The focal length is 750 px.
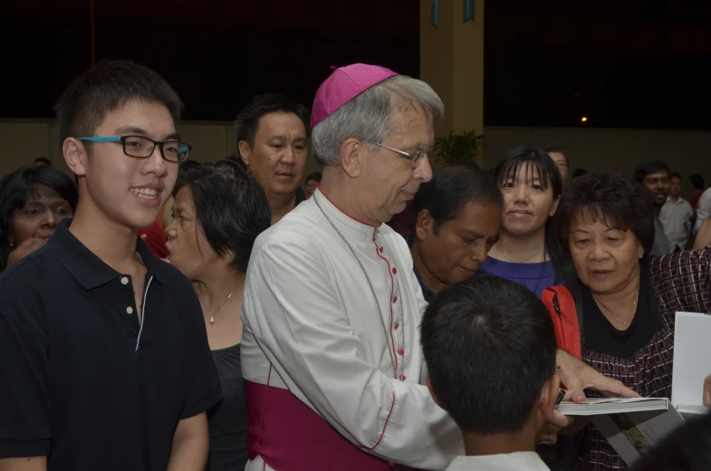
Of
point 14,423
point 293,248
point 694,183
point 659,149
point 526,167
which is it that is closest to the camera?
point 14,423

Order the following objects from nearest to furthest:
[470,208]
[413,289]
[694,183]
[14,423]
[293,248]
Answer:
[14,423]
[293,248]
[413,289]
[470,208]
[694,183]

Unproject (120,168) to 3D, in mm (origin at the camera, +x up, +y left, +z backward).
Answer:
(140, 490, -1566)

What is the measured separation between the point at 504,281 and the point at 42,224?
1896 mm

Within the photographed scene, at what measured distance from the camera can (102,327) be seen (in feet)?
4.95

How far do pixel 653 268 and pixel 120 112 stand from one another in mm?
1738

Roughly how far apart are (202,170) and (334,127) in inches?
30.8

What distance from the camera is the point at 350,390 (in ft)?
5.42

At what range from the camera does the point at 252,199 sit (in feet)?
8.27

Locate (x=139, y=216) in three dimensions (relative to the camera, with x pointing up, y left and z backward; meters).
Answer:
(0.04, 0.46, -1.59)

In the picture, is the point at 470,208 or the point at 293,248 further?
the point at 470,208

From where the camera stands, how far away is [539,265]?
3012 mm

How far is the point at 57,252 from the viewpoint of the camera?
1535 mm

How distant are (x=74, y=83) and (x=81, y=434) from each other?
30.0 inches

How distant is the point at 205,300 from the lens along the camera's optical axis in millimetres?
2486

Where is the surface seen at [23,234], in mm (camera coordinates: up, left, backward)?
(5, 1220, -2762)

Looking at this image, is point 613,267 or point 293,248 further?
point 613,267

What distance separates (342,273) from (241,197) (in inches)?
29.7

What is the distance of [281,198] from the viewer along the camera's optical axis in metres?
3.74

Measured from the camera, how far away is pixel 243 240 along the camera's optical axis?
2.46 m

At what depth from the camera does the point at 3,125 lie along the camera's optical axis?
10.1 meters

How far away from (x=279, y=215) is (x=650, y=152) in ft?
39.3

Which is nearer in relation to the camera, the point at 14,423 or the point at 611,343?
the point at 14,423
